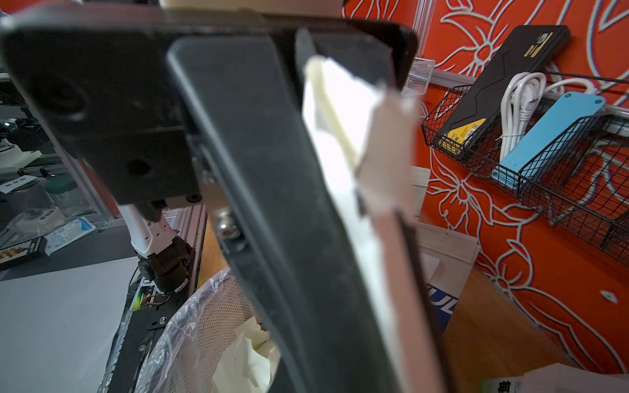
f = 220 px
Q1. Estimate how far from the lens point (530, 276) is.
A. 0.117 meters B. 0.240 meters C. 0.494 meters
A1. C

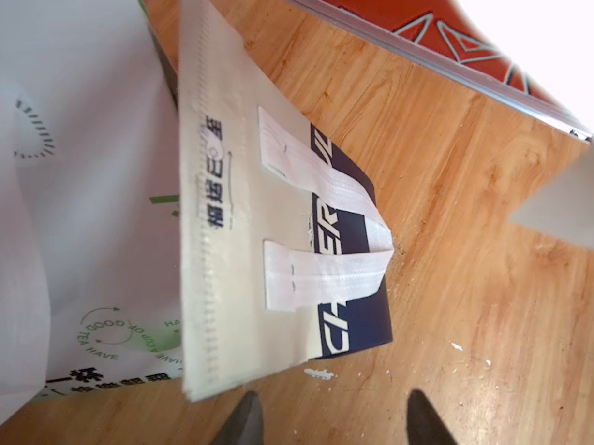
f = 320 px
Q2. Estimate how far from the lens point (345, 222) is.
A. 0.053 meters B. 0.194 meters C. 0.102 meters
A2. B

